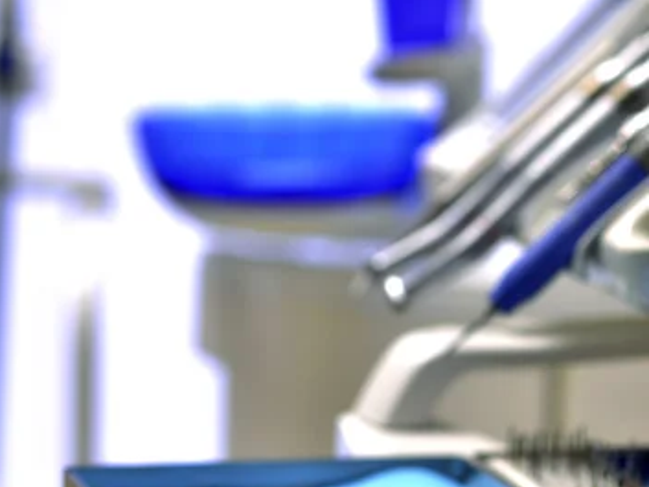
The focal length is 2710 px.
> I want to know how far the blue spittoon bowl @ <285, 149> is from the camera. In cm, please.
215 cm.
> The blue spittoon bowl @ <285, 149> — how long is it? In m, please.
0.24 m.
